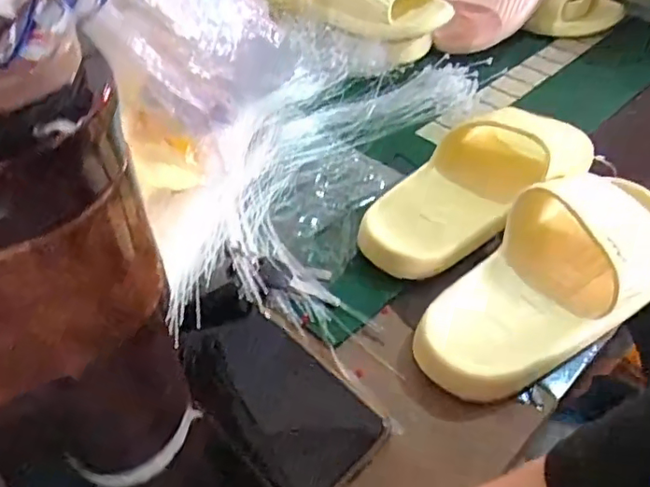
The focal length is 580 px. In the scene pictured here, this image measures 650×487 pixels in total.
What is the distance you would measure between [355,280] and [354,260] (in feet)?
0.059

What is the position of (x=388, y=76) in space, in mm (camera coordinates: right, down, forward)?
(67, -175, 609)

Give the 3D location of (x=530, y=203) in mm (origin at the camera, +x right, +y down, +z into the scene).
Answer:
(153, -30, 431)

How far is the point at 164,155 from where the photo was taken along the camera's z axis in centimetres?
42.8

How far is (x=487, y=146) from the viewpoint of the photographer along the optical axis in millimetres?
522

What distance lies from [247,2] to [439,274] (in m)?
0.230

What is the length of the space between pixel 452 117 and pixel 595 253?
21.7cm

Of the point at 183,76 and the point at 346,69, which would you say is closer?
the point at 183,76

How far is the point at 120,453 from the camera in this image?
11.87 inches

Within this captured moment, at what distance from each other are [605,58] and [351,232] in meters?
0.433

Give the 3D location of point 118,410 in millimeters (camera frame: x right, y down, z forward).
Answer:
(-108, 87, 302)

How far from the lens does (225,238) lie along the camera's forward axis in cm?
43.4

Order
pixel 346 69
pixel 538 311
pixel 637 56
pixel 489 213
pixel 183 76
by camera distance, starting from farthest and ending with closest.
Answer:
pixel 637 56 > pixel 346 69 > pixel 489 213 > pixel 538 311 > pixel 183 76

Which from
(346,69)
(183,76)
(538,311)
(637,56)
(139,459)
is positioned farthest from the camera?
(637,56)

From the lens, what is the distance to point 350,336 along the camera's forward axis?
1.326 ft

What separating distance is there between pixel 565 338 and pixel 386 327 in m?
0.120

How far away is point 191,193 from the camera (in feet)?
1.462

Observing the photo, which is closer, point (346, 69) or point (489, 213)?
point (489, 213)

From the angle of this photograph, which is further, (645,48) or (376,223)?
(645,48)

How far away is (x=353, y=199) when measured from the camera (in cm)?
48.1

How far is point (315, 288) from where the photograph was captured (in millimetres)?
422

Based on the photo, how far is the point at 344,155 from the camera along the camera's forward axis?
0.536 meters

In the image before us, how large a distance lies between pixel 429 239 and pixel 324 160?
13.8 centimetres
